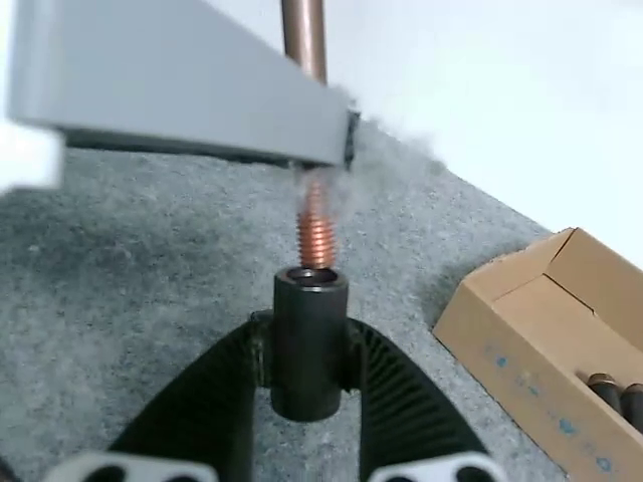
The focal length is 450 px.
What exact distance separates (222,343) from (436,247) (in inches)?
11.58

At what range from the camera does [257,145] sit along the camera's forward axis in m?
0.074

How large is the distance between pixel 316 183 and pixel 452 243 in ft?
0.975

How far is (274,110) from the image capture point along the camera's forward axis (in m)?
0.076

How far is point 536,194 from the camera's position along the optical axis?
17.60 inches

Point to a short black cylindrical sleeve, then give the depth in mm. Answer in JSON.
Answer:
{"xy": [309, 336], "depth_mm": 109}

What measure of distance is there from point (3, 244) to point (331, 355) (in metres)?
0.249

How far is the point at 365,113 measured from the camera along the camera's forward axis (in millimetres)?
540

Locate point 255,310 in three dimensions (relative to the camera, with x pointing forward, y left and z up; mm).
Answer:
(275, 48, -42)

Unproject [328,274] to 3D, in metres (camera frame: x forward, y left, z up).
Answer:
(0.115, 0.002, -0.009)

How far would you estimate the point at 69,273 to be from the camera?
262 millimetres

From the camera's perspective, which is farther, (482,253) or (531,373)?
(482,253)

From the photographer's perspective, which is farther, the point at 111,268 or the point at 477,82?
the point at 477,82

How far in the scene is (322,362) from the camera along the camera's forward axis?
111 millimetres

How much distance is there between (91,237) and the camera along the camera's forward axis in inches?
11.35

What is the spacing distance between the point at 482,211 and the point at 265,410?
30.7 centimetres

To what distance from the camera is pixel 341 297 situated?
111 millimetres

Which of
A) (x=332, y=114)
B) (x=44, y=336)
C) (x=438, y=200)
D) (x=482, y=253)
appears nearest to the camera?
(x=332, y=114)
